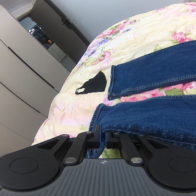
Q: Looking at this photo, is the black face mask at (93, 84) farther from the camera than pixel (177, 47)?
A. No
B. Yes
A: B
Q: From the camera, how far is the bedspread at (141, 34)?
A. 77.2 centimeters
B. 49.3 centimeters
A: B
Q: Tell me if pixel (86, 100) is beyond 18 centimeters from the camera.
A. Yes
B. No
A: A
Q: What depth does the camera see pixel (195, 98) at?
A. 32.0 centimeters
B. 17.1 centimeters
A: B
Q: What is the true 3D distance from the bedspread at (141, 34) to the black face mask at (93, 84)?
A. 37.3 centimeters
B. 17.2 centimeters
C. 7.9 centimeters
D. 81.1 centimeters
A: A
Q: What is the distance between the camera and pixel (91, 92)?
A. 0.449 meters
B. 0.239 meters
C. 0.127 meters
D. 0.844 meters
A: A
